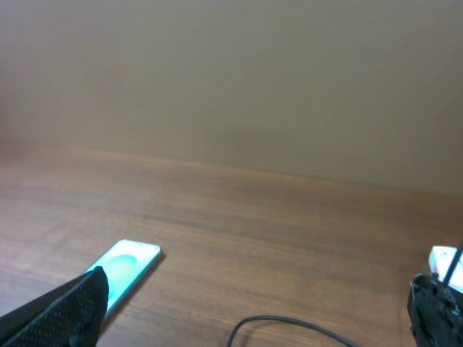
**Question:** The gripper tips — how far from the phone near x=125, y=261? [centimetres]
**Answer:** 34.9 cm.

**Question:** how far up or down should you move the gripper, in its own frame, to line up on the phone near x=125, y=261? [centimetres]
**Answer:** Down: 19.3 cm.

